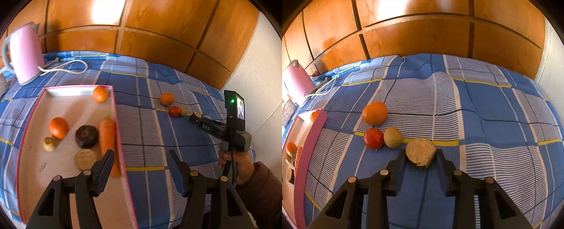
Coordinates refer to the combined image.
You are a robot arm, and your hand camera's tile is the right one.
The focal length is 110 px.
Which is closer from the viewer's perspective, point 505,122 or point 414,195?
point 414,195

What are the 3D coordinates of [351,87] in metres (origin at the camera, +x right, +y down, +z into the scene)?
(-0.200, -0.101, 0.256)

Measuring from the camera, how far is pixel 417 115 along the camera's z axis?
17.2 centimetres

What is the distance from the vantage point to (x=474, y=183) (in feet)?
0.219

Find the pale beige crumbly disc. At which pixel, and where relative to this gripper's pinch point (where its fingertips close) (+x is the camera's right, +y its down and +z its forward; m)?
(420, 154), offset (-0.001, -0.004, -0.021)

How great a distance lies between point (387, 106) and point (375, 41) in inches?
12.11

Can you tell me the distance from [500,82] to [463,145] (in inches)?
8.57

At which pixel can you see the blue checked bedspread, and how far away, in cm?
[485, 123], 14.9 cm

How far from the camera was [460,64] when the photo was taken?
25.3 cm

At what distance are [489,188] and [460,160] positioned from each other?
6.3cm

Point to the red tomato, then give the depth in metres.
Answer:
(373, 138), 0.130 metres

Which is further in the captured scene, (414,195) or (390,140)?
(390,140)

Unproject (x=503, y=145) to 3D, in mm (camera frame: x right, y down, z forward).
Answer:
(121, 33, 122)

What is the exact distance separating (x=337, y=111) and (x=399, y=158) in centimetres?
21.3

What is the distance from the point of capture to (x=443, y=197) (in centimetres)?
9.5

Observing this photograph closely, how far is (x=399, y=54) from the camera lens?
1.094 ft

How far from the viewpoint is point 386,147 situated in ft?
0.464

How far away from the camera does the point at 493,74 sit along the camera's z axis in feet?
0.741

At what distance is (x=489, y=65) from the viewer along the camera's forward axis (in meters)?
0.252

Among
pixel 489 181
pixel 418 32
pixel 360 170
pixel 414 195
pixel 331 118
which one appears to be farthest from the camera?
pixel 418 32
